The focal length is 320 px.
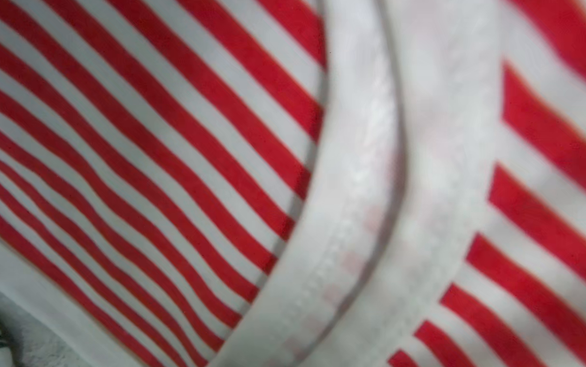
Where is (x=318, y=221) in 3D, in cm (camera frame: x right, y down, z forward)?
(0.5, 0.8, 7.0)

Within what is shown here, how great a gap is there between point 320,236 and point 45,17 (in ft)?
0.249

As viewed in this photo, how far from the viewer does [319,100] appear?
0.215 feet

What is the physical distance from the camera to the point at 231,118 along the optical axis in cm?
6.9

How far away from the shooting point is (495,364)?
0.075m

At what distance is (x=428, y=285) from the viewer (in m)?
0.072

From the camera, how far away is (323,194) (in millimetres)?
69

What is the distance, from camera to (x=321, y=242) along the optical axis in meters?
0.071

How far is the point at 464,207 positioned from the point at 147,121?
0.220ft

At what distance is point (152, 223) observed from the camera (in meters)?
0.079

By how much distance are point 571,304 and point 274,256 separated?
0.190ft

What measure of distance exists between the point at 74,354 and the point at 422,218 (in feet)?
0.376

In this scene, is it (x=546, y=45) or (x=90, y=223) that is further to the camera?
(x=90, y=223)

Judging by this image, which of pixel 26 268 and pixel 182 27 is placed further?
pixel 26 268

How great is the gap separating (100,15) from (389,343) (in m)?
0.092

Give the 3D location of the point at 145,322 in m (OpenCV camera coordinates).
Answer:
(-0.045, 0.040, 0.091)

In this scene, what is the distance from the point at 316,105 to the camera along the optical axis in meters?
0.066

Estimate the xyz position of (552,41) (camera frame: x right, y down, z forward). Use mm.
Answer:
(37, -19, 57)

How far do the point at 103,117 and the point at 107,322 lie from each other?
0.062m

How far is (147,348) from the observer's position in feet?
0.308

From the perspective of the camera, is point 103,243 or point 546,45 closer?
point 546,45
